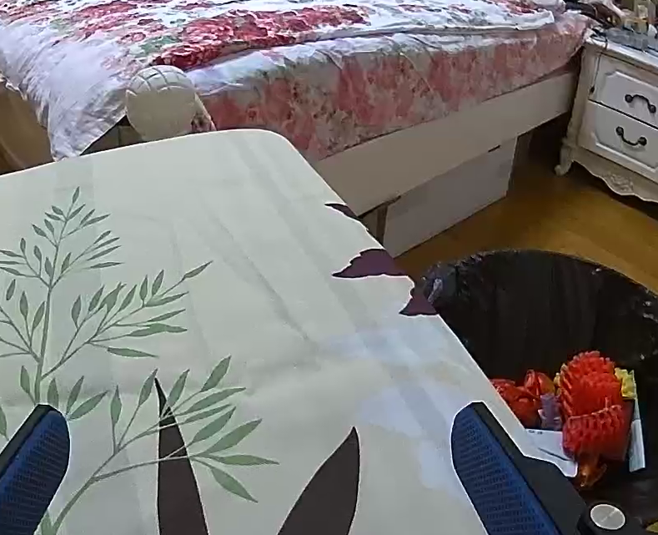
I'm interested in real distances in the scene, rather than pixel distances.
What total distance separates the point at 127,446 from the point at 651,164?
1901 mm

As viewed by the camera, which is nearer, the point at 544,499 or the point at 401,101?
the point at 544,499

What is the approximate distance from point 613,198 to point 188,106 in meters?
1.707

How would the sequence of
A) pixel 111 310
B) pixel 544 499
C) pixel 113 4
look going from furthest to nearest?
pixel 113 4
pixel 111 310
pixel 544 499

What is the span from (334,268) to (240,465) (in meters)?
0.137

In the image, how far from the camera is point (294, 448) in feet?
0.652

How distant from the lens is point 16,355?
0.220 m

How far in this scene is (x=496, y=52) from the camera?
1167 mm

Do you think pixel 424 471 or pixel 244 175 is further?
pixel 244 175

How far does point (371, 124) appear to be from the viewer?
96.3cm

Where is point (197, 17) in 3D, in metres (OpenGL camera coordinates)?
(-0.227, 0.455, -0.833)

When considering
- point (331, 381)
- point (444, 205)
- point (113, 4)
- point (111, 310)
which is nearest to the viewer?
point (331, 381)

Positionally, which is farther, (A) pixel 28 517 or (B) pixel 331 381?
(B) pixel 331 381

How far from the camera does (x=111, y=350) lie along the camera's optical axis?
0.754 ft

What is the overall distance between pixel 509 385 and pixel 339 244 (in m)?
0.193

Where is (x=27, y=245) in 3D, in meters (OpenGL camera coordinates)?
(-0.195, 0.015, -0.295)

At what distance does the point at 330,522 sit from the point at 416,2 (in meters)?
1.283

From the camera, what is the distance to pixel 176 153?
0.409 metres

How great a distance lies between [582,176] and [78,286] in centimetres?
199.9

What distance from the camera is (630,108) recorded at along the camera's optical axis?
1.534 meters

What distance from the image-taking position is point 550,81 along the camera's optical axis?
4.916ft

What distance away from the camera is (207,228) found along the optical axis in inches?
12.58

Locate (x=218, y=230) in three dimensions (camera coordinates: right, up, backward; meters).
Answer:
(-0.069, 0.023, -0.318)
